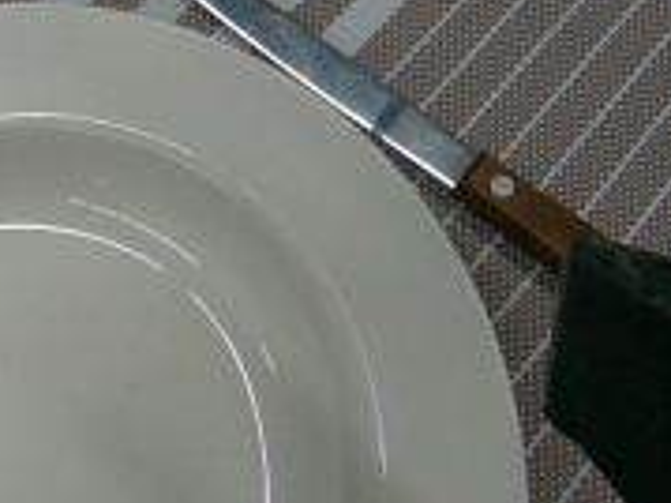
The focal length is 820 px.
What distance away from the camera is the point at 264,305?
19.0 centimetres

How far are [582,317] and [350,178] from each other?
0.10 meters

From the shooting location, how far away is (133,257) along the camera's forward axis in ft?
0.64

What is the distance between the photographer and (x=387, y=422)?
0.18m

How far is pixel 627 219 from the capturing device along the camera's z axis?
235 mm

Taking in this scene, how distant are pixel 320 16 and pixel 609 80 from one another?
84 millimetres

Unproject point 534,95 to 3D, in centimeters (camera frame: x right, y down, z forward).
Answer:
(5.4, -4.4, 24.2)

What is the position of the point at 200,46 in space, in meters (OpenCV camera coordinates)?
(-0.032, -0.049, 0.191)

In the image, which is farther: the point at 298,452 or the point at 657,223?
the point at 657,223

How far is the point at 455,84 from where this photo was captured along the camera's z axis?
23.9 cm

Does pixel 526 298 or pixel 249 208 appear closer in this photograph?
pixel 249 208

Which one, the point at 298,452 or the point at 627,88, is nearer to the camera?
the point at 298,452

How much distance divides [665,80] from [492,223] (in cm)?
7.2

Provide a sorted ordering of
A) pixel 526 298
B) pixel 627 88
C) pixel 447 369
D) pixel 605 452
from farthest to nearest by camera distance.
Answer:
pixel 627 88
pixel 526 298
pixel 447 369
pixel 605 452

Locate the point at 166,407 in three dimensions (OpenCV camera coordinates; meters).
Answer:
(-0.040, 0.036, 0.188)

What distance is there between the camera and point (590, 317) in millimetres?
86

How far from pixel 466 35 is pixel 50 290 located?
0.14 m

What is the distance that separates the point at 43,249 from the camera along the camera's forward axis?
0.19 m

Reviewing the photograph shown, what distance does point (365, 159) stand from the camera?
18.9cm

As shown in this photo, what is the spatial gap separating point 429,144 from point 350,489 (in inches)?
3.82

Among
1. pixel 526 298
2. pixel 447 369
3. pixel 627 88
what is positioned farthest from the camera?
pixel 627 88

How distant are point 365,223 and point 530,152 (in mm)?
72

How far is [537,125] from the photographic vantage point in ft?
0.79
